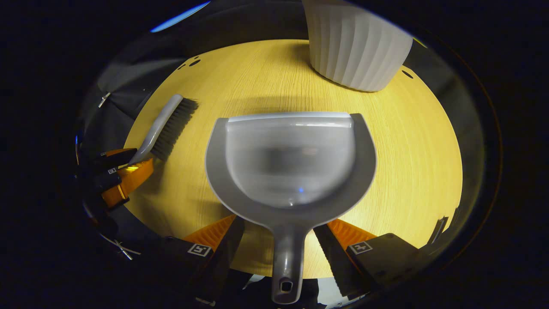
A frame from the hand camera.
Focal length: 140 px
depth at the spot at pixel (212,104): 10 in
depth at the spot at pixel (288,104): 9 in
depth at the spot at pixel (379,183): 6 in
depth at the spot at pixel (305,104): 8 in
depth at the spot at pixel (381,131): 7 in
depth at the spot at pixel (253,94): 9 in
